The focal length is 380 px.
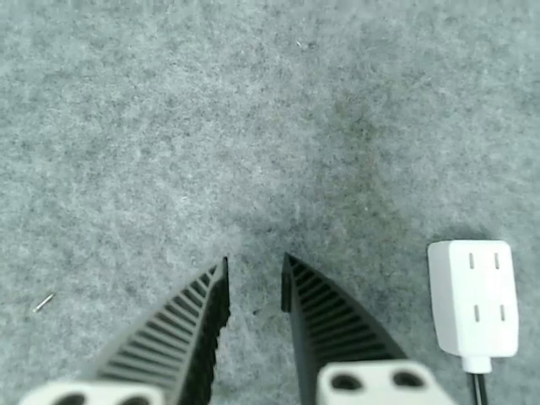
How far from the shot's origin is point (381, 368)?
0.074 m

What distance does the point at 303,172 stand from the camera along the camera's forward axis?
0.152 metres

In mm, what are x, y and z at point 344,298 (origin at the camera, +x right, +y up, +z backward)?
(22, -26, -103)

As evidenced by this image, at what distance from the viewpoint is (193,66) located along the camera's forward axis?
15.0cm

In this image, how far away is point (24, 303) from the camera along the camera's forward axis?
0.474ft

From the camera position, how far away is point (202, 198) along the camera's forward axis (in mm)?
149

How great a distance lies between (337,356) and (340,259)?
0.073 metres

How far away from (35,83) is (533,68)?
0.196 meters

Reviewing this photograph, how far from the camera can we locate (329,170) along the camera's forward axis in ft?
0.499

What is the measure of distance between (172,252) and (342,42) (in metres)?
0.105

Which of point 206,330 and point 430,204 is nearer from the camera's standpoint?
point 206,330

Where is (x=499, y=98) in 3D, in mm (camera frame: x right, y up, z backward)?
(96, 41, -155)

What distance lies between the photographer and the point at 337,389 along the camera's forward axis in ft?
0.234

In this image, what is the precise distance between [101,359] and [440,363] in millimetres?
136

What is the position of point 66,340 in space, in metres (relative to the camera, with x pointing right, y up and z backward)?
(-0.073, -0.053, -0.145)

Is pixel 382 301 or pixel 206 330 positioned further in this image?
pixel 382 301

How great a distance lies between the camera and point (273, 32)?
149 mm

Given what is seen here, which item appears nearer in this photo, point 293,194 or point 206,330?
point 206,330

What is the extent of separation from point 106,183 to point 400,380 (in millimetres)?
120

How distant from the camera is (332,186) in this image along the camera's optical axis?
0.153 meters

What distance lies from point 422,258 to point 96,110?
0.141 metres
